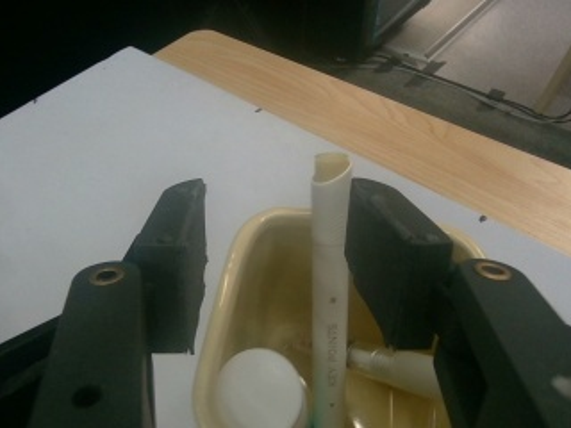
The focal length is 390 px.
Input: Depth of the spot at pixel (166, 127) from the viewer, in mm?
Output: ~340 millimetres
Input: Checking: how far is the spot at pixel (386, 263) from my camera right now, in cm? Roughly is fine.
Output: ~9 centimetres
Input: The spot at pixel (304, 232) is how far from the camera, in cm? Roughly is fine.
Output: ~14 centimetres
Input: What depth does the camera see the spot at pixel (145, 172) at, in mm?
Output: ~307 millimetres
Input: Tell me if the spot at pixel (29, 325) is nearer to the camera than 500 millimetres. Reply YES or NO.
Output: YES
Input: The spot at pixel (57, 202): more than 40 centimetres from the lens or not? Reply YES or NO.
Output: NO
